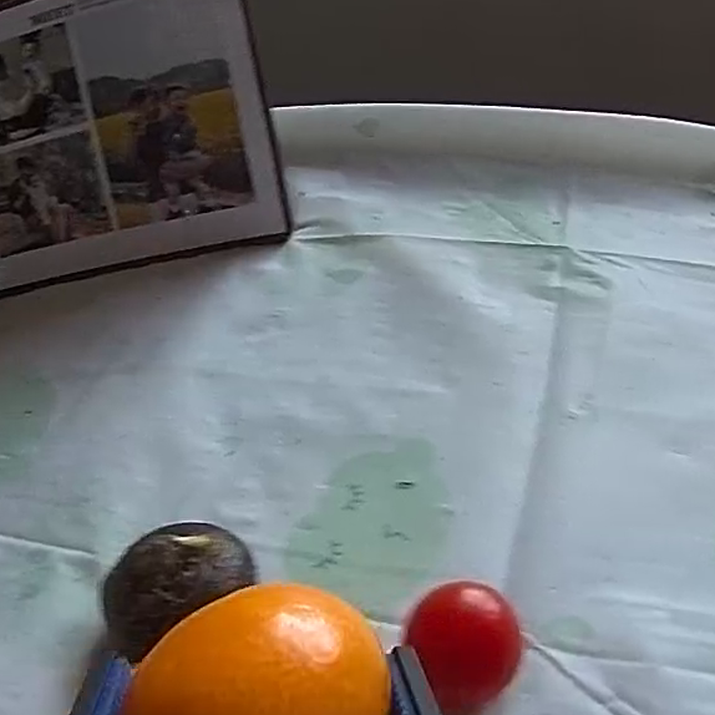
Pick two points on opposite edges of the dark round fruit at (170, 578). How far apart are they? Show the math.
True size ≈ 4.1 cm
Endpoints: (105, 622), (233, 536)
Apparent size = √((233 − 105)² + (622 − 536)²) = 154 px
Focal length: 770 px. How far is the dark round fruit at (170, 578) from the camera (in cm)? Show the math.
Depth = focal length × true size / apparent size = 770 × 4.1 / 154 = 20.5 cm
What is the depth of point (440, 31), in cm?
57.5
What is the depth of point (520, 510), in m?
0.21
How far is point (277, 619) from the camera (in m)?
0.10
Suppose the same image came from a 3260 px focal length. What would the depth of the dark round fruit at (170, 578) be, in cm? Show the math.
Depth = focal length × true size / apparent size = 3260 × 4.1 / 154 = 86.8 cm
